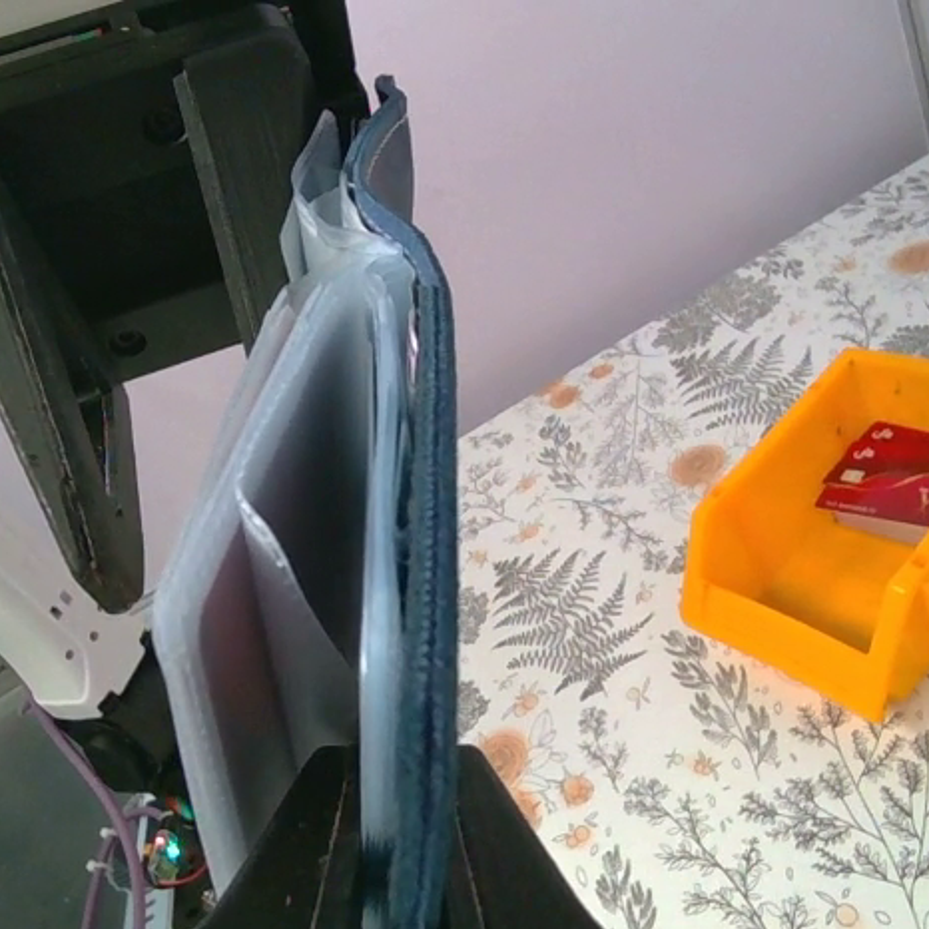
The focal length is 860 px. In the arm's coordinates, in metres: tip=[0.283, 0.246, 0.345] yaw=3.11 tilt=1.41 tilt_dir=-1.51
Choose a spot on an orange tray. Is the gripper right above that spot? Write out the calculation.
Orange tray: at (838, 603)
Where the gripper would land: (409, 790)
Gap right in the image ≈ 0.082 m
Gap up in the image ≈ 0.287 m
Image right, in the arm's axes = (cos(yaw), sin(yaw)) = (cos(3.11), sin(3.11)) = (-1.000, 0.032)
Image up, in the arm's axes = (-sin(yaw), cos(yaw)) = (-0.032, -1.000)
Move = gap right · image right + gap up · image up = 0.082 · (-1.000, 0.032) + 0.287 · (-0.032, -1.000) = (-0.091, -0.284) m
New position = tip + move = (0.283, 0.246) + (-0.091, -0.284) = (0.192, -0.038) m
Distance to move = √((-0.091)² + (-0.284)²) = 0.298 m
Lined up (within 0.02 m)? 0.298 ≥ 0.02, so no
